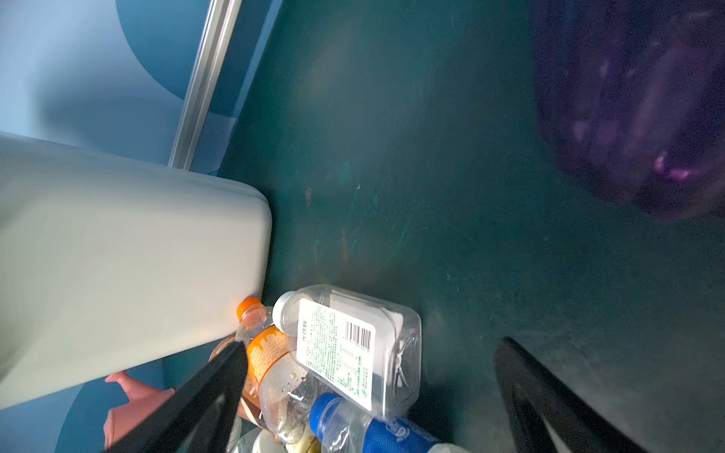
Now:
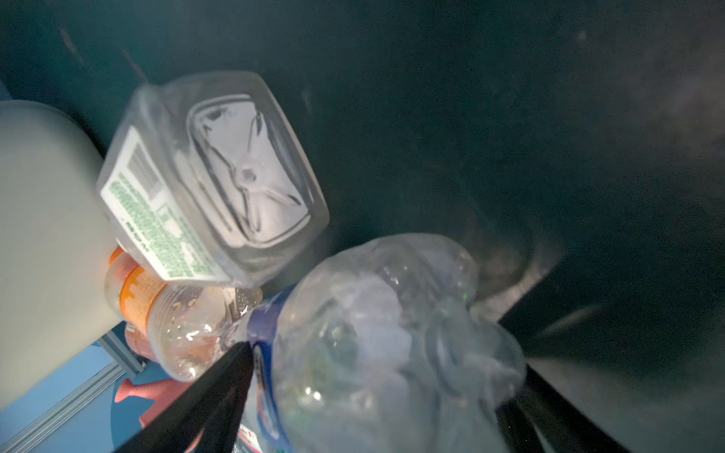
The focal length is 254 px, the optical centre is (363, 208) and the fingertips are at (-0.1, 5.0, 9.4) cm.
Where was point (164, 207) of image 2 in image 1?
[356, 355]
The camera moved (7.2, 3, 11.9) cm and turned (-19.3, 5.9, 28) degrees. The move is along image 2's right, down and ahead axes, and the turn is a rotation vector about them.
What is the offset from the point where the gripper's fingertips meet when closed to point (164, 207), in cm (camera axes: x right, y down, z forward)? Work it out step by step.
Same point in image 1: (356, 355)
Lens distortion: small
Without the rotation = (356, 355) rotated by (19.3, -5.9, -28) degrees = (375, 253)
Disparity in x = 375 − 164 = 211 px
Pixels from centre = 375 − 363 = 12 px
Depth = (focal length × move right − pixels from centre × move ahead) ÷ disparity = (254 × 7.2 − 12 × 11.9) ÷ 211 = (1828.8 − 142.8) ÷ 211 = 1686 ÷ 211 = 8.0 cm
Right of the camera = (x − centre x) × depth ÷ focal length = (164 − 363) × 8.0 ÷ 254 = -6.3 cm
Down from the camera = (y − centre y) × depth ÷ focal length = (207 − 208) × 8.0 ÷ 254 = 0.0 cm
Offset = (right, down, depth) − fingertips = (-6.3, 0.0, 8.0) − (-0.1, 5.0, 9.4) = (-6.2, -5.0, -1.4) cm
Between the fingers? no
